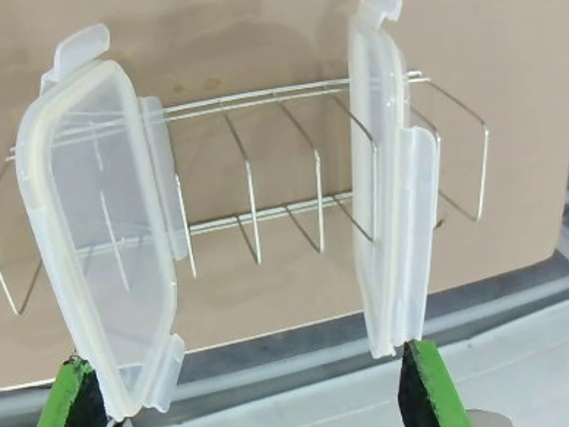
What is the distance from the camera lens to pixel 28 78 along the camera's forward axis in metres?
0.32

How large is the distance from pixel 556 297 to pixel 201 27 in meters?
1.95

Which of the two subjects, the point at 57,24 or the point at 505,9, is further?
the point at 505,9

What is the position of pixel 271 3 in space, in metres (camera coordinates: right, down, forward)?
(-0.008, -0.142, 0.339)

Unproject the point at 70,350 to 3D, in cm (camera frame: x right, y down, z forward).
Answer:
(-18.1, 11.5, 41.5)

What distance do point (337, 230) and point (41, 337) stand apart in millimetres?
261

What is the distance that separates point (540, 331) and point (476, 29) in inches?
67.81

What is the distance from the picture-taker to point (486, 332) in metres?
1.81

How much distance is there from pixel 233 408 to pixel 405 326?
4.920ft

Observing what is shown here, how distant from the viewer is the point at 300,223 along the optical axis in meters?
0.41

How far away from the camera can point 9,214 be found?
1.173 feet

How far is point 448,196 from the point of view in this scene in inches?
16.84

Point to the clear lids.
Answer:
[111, 217]

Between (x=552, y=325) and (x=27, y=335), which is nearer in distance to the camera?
(x=27, y=335)

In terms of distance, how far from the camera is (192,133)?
36.5cm

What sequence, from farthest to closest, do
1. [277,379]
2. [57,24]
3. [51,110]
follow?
[277,379], [57,24], [51,110]

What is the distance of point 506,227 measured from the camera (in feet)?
1.49

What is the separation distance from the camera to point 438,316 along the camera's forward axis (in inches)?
69.98
